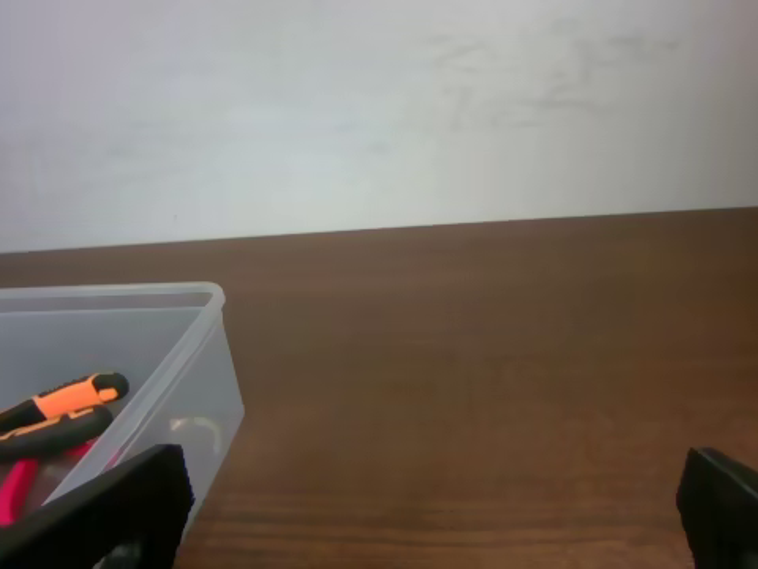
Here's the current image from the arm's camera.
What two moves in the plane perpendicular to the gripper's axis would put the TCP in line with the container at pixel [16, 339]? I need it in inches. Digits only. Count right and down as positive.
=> [-11.4, 4.4]
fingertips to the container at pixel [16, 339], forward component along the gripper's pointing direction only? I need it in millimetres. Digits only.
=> 232
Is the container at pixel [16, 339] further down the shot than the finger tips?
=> no
